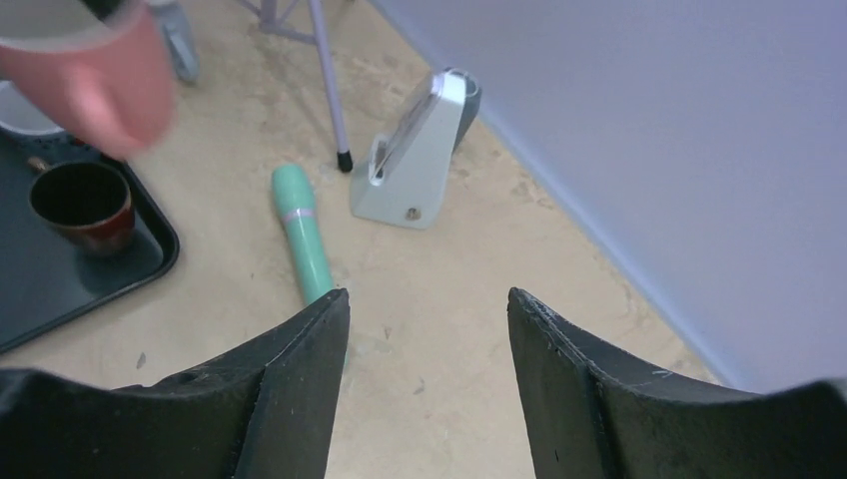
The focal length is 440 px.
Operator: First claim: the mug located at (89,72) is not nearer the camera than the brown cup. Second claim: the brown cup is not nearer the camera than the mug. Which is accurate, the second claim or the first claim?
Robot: the second claim
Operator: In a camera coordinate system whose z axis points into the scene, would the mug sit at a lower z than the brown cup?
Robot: yes
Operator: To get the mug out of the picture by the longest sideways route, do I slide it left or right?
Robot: right
